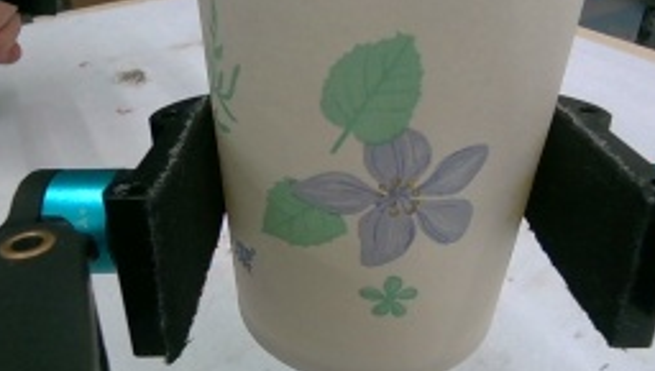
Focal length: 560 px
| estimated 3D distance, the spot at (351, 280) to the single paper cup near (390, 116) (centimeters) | 2.8 |
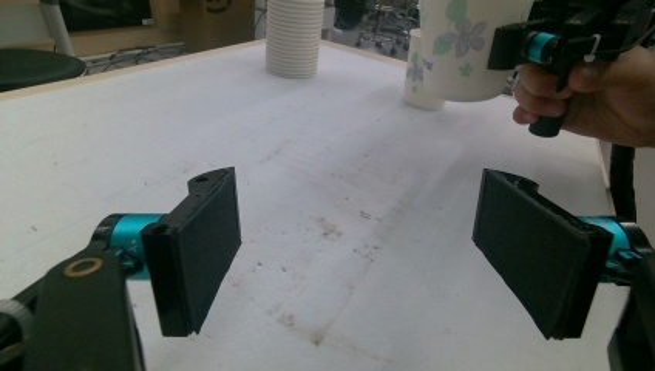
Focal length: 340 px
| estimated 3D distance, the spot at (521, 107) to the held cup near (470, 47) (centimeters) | 11.7 |
